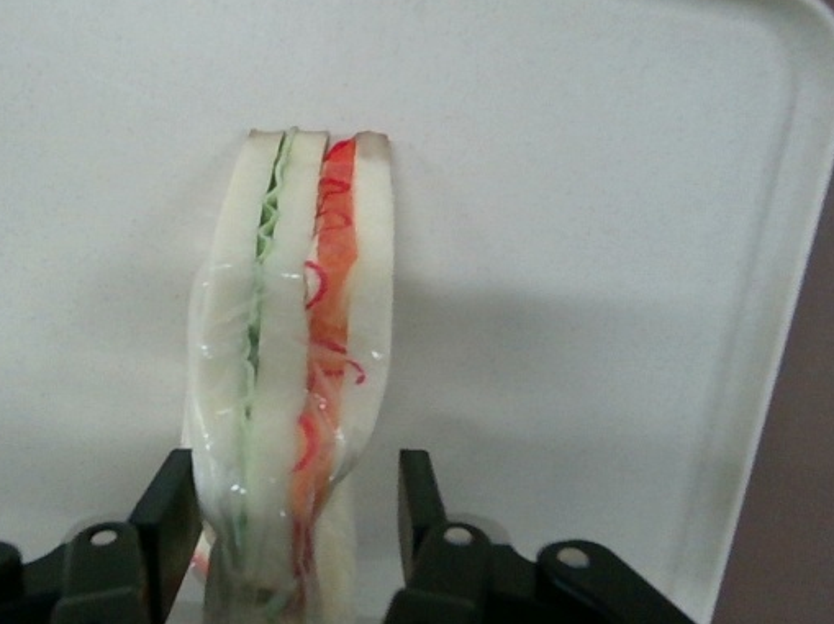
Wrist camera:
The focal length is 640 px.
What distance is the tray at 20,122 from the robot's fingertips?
about 143 mm
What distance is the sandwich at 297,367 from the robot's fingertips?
about 34 mm
